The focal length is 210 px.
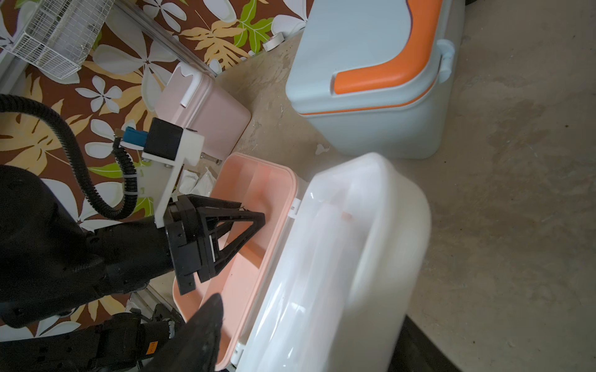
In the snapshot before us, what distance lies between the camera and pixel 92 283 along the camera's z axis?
0.169 m

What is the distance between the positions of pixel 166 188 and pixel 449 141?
1.092 ft

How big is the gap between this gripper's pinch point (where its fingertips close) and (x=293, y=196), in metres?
0.130

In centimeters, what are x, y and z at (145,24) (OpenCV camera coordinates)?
(-48.9, -48.7, 67.4)

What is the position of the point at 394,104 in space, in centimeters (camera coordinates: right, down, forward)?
(8.7, -6.7, 18.6)

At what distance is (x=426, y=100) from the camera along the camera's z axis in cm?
18.3

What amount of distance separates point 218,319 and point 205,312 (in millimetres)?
11

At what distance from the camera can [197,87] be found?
452 millimetres

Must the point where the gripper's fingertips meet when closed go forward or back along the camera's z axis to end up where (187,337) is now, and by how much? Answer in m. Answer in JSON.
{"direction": "back", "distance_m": 0.025}

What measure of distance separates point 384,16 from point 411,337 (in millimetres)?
228

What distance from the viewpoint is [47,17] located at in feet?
1.634

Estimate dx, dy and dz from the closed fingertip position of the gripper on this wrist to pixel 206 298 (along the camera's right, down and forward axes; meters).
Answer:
(-0.128, 0.099, 0.203)

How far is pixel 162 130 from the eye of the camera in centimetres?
19.0

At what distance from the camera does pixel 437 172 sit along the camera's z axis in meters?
0.267

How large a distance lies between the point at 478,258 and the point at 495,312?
4.6cm

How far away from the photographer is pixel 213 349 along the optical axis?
8.3 centimetres

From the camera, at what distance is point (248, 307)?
207 millimetres

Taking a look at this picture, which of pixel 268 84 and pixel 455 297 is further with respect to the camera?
pixel 268 84

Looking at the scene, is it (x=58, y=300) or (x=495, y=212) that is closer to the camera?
(x=58, y=300)

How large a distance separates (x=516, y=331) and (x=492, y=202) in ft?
0.376

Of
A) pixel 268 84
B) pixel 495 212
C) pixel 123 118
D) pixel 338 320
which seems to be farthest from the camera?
pixel 123 118

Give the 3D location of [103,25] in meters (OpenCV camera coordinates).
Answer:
(-0.567, -0.438, 0.614)

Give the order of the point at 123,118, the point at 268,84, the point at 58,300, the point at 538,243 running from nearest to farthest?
the point at 58,300
the point at 538,243
the point at 268,84
the point at 123,118

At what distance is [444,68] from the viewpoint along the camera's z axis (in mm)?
170

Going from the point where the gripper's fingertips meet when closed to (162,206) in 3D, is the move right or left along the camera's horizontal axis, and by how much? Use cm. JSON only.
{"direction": "left", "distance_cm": 12.8}

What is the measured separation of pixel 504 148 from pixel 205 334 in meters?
0.324

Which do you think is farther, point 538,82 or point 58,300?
point 538,82
